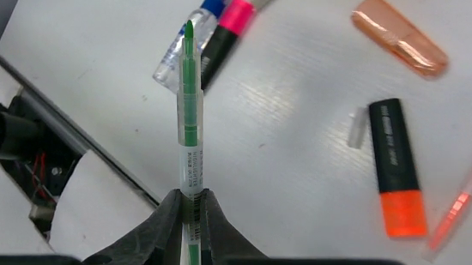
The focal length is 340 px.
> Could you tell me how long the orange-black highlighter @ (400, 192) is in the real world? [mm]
103
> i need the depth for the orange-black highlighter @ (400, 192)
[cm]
24.2
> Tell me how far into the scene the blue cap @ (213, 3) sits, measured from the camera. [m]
0.347
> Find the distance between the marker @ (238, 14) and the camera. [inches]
13.4
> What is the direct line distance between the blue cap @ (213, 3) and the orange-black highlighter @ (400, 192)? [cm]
25.1
